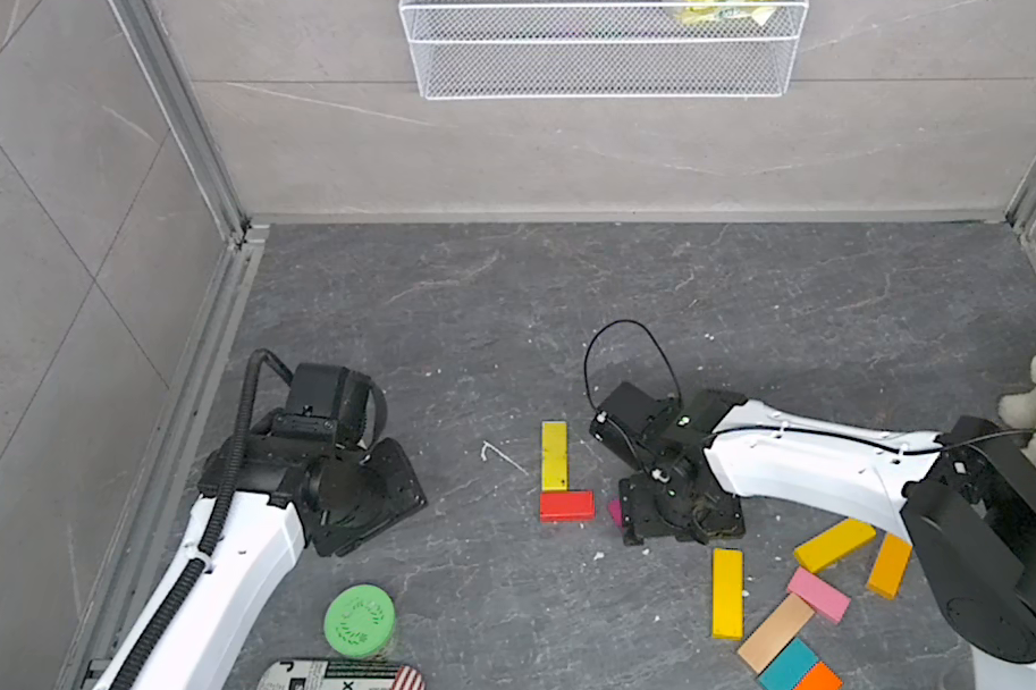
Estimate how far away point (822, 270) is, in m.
1.175
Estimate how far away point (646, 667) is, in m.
0.832
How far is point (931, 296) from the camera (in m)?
1.150
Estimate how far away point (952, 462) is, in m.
0.540
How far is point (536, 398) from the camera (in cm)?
103.6
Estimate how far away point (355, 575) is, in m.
0.895
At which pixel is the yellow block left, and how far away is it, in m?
(555, 434), 0.987 m
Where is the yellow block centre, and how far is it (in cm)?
(729, 566), 88.9 cm
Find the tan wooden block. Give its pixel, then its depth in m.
(793, 612), 0.861 m
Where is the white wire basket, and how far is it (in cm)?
(660, 27), 90.8 cm
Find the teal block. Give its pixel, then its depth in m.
(793, 666), 0.823 m
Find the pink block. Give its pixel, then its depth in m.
(816, 591), 0.875 m
